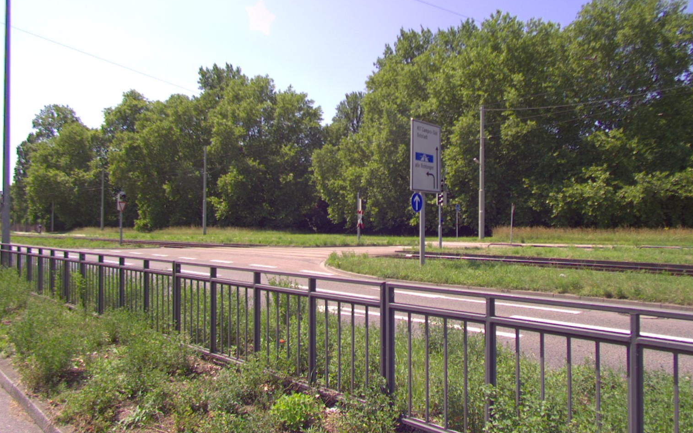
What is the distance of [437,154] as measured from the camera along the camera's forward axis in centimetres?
1423

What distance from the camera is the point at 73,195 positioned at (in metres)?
79.6

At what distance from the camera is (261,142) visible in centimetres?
6645

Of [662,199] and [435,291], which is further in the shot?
[662,199]

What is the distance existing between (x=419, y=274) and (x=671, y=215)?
113 ft

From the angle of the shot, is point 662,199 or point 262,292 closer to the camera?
point 262,292

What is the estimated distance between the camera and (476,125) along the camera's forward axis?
4110 cm

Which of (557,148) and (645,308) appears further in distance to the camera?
(557,148)

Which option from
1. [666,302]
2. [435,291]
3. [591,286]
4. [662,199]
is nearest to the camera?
[666,302]

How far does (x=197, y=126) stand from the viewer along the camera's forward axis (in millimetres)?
70221

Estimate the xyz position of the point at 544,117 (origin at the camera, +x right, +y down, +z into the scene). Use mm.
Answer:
(20605, -10056, 47250)

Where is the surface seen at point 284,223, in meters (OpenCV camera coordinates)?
(-8.52, 0.88, 62.61)

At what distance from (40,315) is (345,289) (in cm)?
657

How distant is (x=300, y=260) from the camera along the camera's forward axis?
776 inches

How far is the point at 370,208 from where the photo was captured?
49.4 m

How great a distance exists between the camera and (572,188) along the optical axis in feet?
125

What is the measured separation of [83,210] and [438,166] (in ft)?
270

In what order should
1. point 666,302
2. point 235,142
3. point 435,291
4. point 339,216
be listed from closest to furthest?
point 666,302
point 435,291
point 339,216
point 235,142

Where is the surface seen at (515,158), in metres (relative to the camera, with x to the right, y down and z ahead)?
(16.33, -5.47, 43.92)

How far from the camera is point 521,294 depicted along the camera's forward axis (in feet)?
34.5

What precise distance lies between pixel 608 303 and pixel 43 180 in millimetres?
92410

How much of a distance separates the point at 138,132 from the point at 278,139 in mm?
23418

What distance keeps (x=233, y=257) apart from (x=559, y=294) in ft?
52.6
